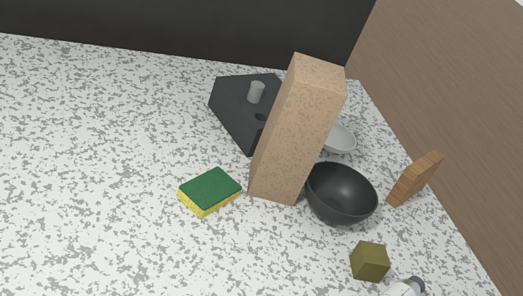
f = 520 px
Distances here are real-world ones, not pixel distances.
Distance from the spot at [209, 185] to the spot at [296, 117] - 190mm
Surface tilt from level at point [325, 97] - 90 deg
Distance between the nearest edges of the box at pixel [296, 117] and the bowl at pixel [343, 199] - 5mm
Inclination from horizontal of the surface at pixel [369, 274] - 90 deg
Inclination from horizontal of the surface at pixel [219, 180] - 0 deg
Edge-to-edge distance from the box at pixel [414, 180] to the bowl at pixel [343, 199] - 68mm
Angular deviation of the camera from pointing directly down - 53 deg
